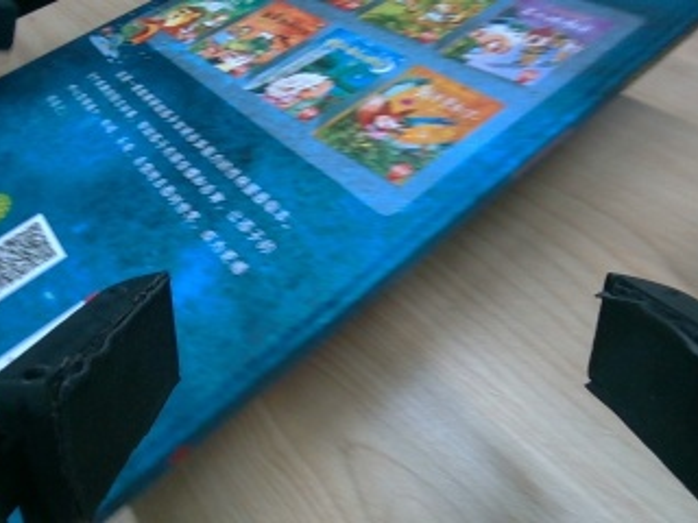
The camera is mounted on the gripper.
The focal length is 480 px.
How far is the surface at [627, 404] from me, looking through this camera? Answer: 8.1 centimeters.
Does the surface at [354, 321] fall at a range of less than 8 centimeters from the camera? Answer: No.
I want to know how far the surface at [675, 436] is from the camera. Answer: 7.1 centimeters.
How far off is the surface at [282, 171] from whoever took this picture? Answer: 15.2 centimeters.
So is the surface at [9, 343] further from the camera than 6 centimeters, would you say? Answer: Yes.
